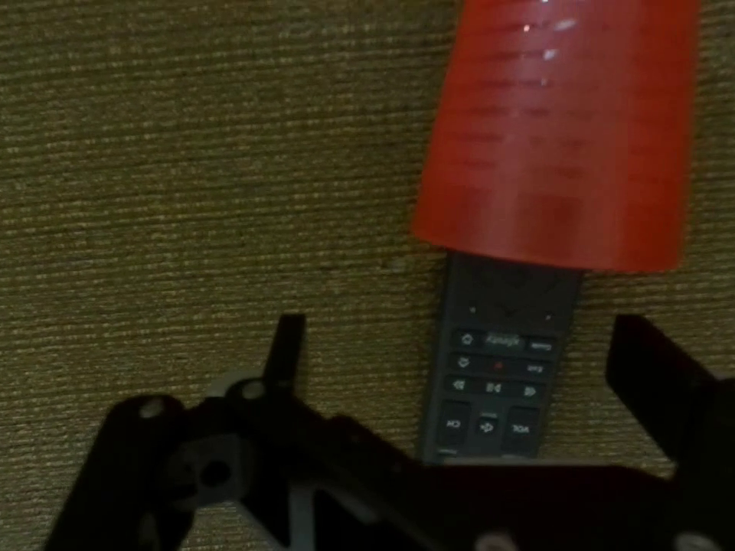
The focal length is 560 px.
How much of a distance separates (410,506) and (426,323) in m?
0.139

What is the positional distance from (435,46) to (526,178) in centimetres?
7.2

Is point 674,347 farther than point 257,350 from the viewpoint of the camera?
No

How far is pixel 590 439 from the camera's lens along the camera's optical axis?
0.737 ft

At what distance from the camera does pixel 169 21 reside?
7.32 inches

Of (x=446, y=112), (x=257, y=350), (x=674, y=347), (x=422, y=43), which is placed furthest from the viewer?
(x=257, y=350)

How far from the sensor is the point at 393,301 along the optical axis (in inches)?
8.29

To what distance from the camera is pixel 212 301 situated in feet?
0.695

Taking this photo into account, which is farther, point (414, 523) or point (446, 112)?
point (446, 112)

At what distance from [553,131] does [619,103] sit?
17mm

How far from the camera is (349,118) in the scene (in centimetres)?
19.3

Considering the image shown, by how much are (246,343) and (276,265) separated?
0.113 ft

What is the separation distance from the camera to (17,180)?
20.1cm

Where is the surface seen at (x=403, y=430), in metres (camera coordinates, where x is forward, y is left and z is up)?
(0.226, -0.014, -0.062)

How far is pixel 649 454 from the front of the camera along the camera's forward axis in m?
0.225

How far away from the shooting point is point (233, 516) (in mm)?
238

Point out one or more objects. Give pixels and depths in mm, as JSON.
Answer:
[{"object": "black remote control", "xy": [499, 364], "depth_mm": 198}, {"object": "red cup", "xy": [556, 141], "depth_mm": 139}]

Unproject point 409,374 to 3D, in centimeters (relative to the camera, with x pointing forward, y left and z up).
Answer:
(21.9, -1.6, -3.9)
